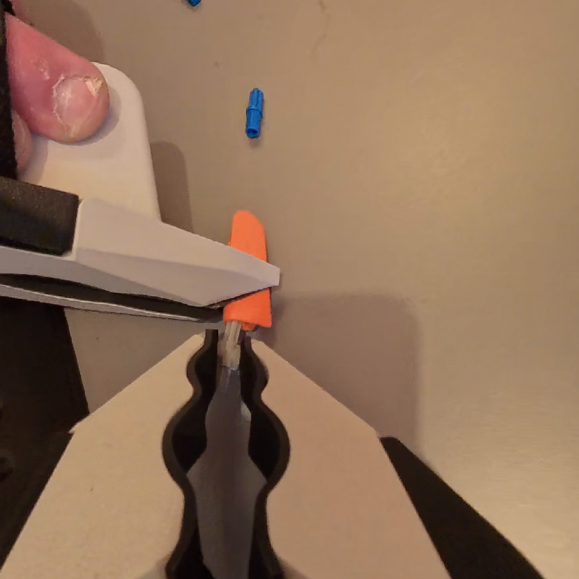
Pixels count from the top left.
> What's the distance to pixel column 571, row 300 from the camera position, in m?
0.147 meters
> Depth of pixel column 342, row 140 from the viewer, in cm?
17.9 centimeters
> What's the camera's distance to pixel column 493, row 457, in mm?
138 millimeters
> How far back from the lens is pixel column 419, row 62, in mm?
180 millimeters
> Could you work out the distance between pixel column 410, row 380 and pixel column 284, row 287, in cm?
5.0 centimeters
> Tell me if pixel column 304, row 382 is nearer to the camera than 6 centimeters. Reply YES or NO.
NO
